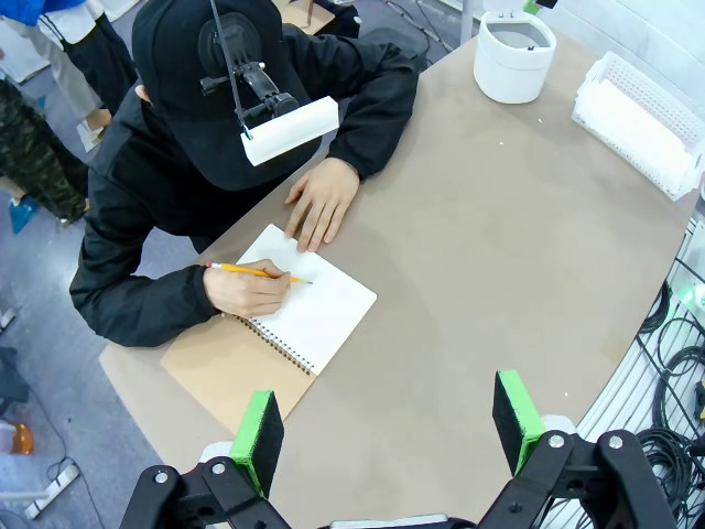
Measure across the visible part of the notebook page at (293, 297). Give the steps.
Actual span: about 13.2 cm
Edge pixels: (269, 330), (323, 259)
Span in the image = sqrt((323 - 269)^2 + (330 - 259)^2) = 89 px
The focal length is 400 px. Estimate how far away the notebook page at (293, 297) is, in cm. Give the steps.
Distance from the camera = focal length * actual span / span in the image = 400 * 13.2 / 89 = 59.3 cm
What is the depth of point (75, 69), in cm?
149.5
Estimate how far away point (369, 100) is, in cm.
63.0
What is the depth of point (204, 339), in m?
0.569
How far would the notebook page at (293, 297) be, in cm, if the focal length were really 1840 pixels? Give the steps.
Distance from the camera = focal length * actual span / span in the image = 1840 * 13.2 / 89 = 272.9 cm
